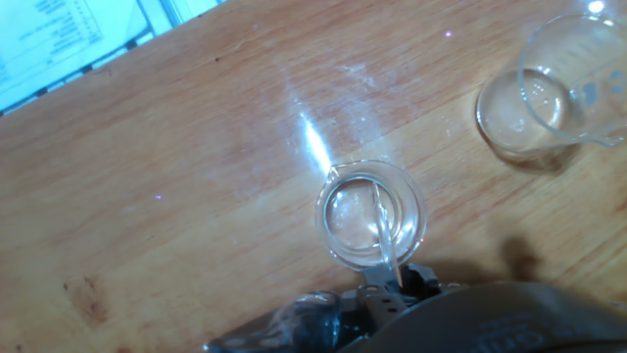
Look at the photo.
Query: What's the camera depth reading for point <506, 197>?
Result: About 368 mm.
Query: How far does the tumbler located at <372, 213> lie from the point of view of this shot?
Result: About 366 mm.
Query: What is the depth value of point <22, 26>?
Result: About 392 mm.
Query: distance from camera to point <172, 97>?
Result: About 385 mm.
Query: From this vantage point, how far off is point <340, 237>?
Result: About 367 mm.
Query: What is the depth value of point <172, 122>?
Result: About 384 mm.
